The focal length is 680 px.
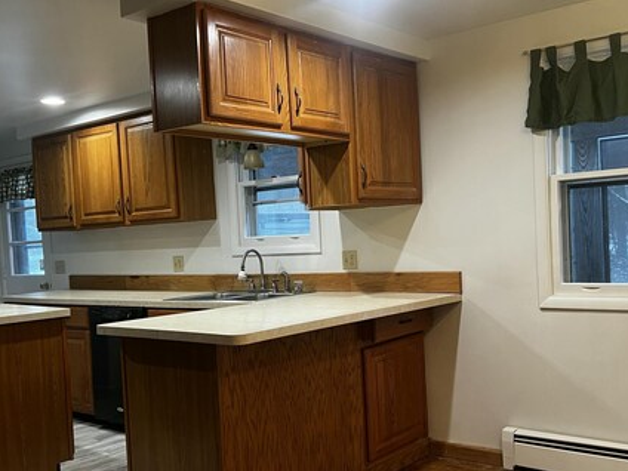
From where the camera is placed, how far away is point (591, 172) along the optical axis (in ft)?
10.4

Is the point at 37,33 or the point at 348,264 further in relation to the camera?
the point at 348,264

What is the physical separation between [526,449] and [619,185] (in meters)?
1.36

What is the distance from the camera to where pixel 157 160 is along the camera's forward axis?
4.69 meters

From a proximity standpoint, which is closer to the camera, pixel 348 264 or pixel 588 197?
pixel 588 197

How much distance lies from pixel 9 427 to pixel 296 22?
2.34 metres

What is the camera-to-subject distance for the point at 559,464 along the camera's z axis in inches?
126

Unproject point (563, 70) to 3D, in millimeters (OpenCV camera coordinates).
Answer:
(1191, -787, 3231)

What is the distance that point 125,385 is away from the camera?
2912 mm

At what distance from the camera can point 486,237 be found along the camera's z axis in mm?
3492

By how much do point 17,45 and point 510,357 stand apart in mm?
2948

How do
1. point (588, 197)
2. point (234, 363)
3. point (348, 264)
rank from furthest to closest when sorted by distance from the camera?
point (348, 264) > point (588, 197) > point (234, 363)

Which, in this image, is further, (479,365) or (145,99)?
(145,99)

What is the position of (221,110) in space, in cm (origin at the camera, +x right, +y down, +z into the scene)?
(-36, -48, 269)

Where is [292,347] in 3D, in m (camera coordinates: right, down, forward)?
(-0.09, 0.47, 2.86)

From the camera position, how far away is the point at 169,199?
461 centimetres

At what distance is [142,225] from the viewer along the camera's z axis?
17.1ft

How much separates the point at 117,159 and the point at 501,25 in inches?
112

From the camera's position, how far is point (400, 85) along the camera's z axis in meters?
3.63

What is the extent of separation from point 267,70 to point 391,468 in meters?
2.00

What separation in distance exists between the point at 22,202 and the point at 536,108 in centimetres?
510

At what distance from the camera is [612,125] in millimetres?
3178

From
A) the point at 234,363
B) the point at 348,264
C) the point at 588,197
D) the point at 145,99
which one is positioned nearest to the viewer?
the point at 234,363
